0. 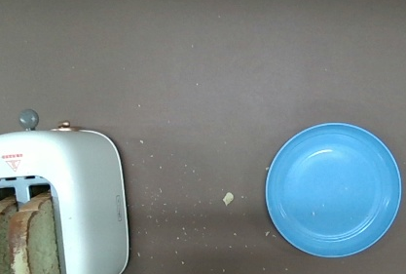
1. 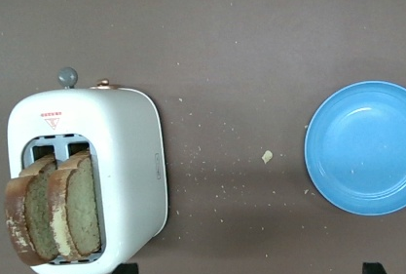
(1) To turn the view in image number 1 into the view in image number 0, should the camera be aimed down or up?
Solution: up
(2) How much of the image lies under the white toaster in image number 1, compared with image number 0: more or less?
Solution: more
